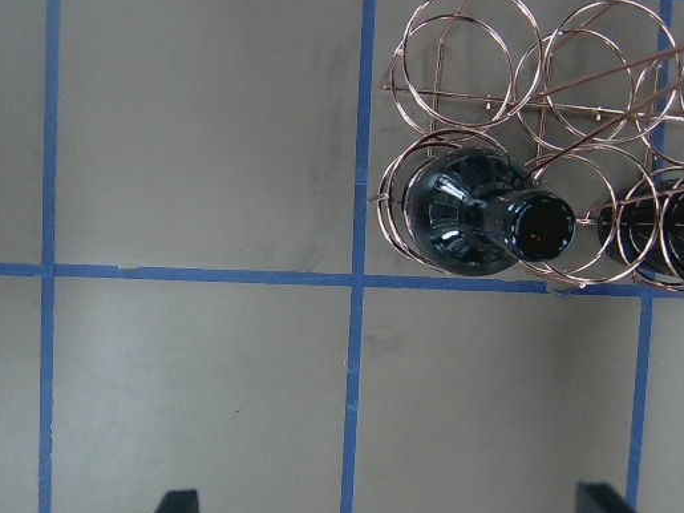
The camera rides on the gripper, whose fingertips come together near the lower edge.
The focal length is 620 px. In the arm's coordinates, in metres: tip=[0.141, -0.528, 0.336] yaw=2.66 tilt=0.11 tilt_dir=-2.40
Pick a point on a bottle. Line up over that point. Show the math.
Bottle: at (474, 215)
Where the gripper would land: (338, 341)
Error right in the image ≈ 0.062 m
Error up in the image ≈ 0.083 m
Image right, in the arm's axes = (cos(yaw), sin(yaw)) = (cos(2.66), sin(2.66)) = (-0.886, 0.463)
Image up, in the arm's axes = (-sin(yaw), cos(yaw)) = (-0.463, -0.886)
Move = error right * image right + error up * image up = 0.062 * (-0.886, 0.463) + 0.083 * (-0.463, -0.886) = (-0.093, -0.045) m
New position = tip + move = (0.141, -0.528) + (-0.093, -0.045) = (0.048, -0.573) m
Length of the move = sqrt((-0.093)^2 + (-0.045)^2) = 0.103 m
Lined up to begin with (within 0.02 m)? 0.103 >= 0.02, so no
